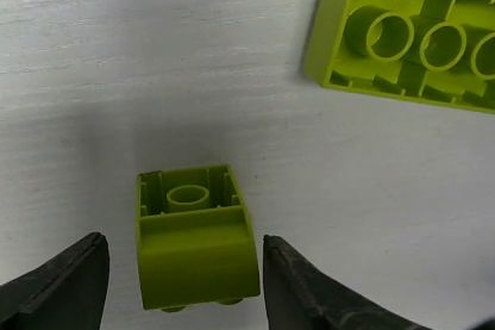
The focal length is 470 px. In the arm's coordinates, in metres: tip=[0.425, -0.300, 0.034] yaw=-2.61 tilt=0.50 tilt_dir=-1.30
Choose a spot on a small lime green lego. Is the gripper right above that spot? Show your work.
Small lime green lego: at (192, 236)
Spot straight below the gripper: (183, 245)
Error right in the picture ≈ 0.001 m
Error up in the picture ≈ 0.013 m
Picture right, in the arm's axes = (cos(yaw), sin(yaw)) = (cos(-2.61), sin(-2.61)) = (-0.862, -0.507)
Picture up, in the arm's axes = (-sin(yaw), cos(yaw)) = (0.507, -0.862)
Move = error right × picture right + error up × picture up = 0.001 × (-0.862, -0.507) + 0.013 × (0.507, -0.862) = (0.006, -0.012) m
Goal = tip + move = (0.425, -0.300) + (0.006, -0.012) = (0.431, -0.312) m
Distance to move = √(0.006² + (-0.012)²) = 0.013 m
Lined up (within 0.02 m)? 0.013 < 0.02, so yes
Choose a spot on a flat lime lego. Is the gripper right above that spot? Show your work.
Flat lime lego: at (436, 39)
Spot straight below the gripper: (183, 245)
Error right in the picture ≈ 0.072 m
Error up in the picture ≈ 0.062 m
Picture right, in the arm's axes = (cos(yaw), sin(yaw)) = (cos(-2.61), sin(-2.61)) = (-0.862, -0.507)
Picture up, in the arm's axes = (-sin(yaw), cos(yaw)) = (0.507, -0.862)
Move = error right × picture right + error up × picture up = 0.072 × (-0.862, -0.507) + 0.062 × (0.507, -0.862) = (-0.031, -0.090) m
Goal = tip + move = (0.425, -0.300) + (-0.031, -0.090) = (0.394, -0.390) m
Distance to move = √((-0.031)² + (-0.090)²) = 0.095 m
Lined up (within 0.02 m)? 0.095 ≥ 0.02, so no
